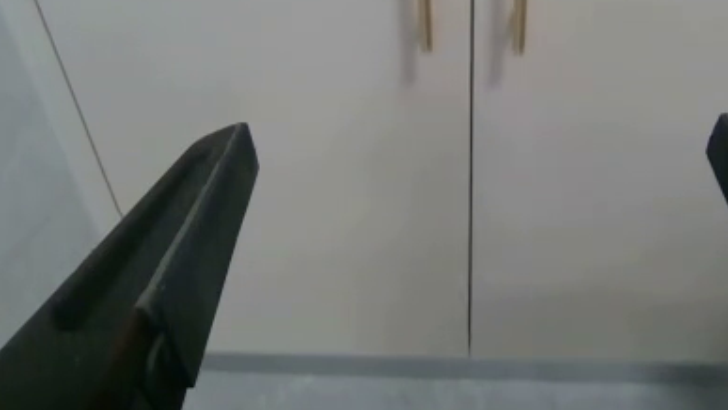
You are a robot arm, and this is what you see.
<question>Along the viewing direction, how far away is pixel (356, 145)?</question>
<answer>The depth is 62.9 cm.</answer>
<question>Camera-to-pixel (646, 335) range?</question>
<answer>Somewhere near 74.8 cm.</answer>
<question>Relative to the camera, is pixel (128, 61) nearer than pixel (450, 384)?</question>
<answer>Yes</answer>
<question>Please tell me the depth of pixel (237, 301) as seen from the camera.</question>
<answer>Somewhere near 79.2 cm.</answer>
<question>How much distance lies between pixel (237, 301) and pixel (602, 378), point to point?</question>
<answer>Close to 51.6 cm.</answer>
